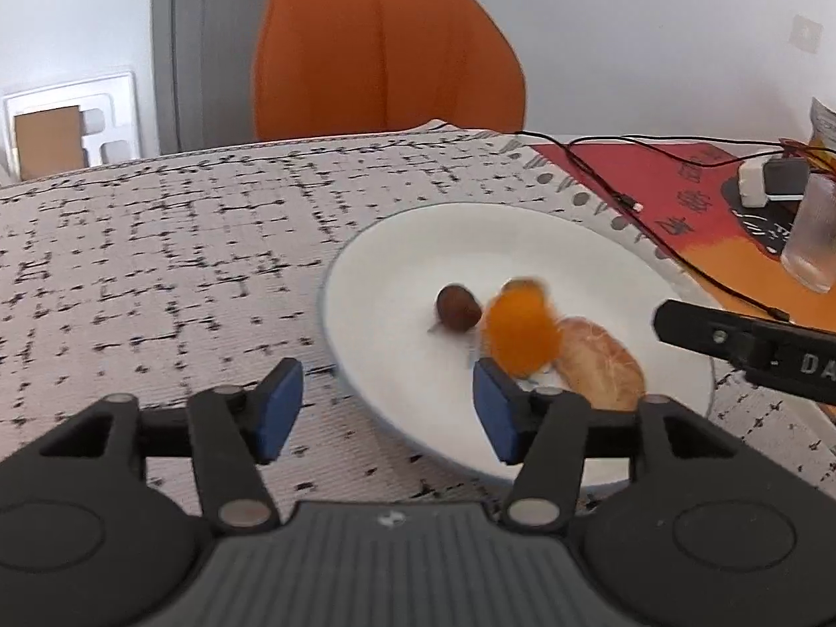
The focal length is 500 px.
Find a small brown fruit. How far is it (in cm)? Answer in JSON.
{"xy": [457, 305], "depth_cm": 25.4}
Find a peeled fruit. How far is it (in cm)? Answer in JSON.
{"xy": [600, 362], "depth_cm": 22.9}
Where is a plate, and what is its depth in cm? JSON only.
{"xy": [572, 262], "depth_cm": 30.0}
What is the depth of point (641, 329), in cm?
25.9
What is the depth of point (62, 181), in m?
0.364
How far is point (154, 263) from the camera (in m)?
0.284
